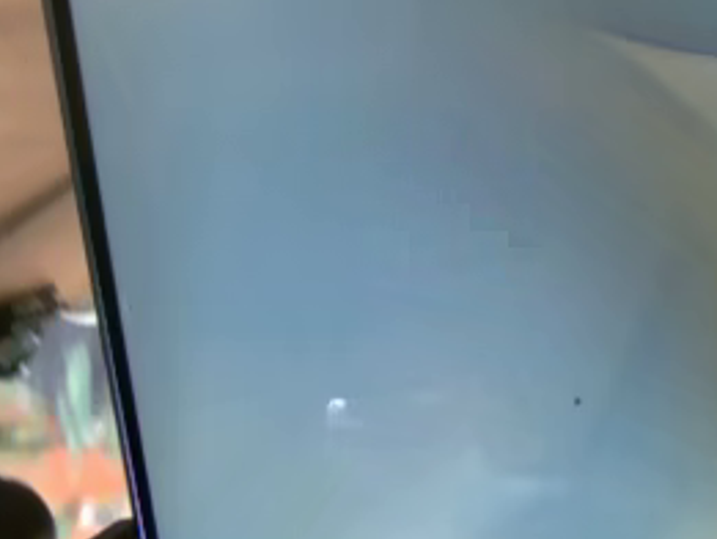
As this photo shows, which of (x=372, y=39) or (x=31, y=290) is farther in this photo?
(x=31, y=290)

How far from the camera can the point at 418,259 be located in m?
0.075

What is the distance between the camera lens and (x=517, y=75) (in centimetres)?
6.9

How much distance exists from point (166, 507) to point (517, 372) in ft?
0.119

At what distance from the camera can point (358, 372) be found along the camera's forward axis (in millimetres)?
80

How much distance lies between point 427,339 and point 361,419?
0.40 inches

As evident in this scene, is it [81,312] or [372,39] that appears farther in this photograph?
[81,312]

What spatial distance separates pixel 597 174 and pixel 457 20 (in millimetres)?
16

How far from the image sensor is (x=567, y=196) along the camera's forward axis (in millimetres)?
71

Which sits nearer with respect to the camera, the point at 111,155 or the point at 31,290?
the point at 111,155

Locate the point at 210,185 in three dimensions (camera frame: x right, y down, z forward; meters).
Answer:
(-0.012, -0.007, 0.076)

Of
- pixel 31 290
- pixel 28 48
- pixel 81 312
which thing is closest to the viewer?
pixel 28 48

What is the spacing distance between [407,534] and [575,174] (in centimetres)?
3.9

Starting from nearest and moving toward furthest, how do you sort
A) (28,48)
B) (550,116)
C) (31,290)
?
(550,116) < (28,48) < (31,290)

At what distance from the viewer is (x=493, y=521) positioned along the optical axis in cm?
8.5

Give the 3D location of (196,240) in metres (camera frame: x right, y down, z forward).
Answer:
(-0.013, -0.002, 0.078)

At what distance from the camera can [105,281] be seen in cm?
8.1

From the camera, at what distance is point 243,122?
0.241 ft

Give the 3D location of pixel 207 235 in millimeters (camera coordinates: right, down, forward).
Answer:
(-12, -3, 77)

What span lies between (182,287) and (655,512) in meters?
0.048

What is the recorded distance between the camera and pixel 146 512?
9.1 cm

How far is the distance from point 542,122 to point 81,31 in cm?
3.6

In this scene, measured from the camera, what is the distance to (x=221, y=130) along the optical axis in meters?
0.074
